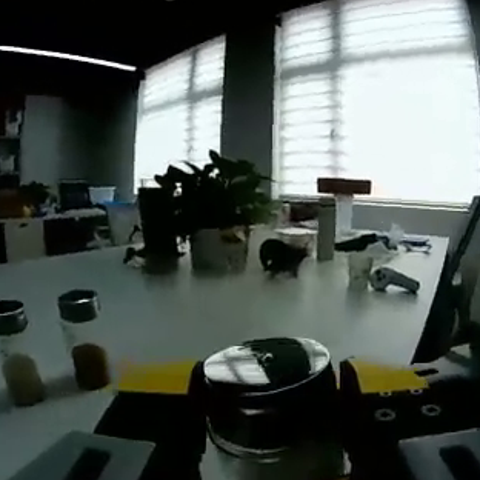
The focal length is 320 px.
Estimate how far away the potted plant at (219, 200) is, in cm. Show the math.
Real span ≈ 33.5 cm
Opposite edges: (206, 164), (244, 265)
Apparent span = √((244 − 206)² + (265 − 164)²) = 108 px
Depth = focal length × real span / apparent span = 320 × 33.5 / 108 = 99.3 cm
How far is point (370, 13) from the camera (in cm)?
215.5
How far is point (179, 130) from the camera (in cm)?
350.8
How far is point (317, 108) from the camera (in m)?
2.53
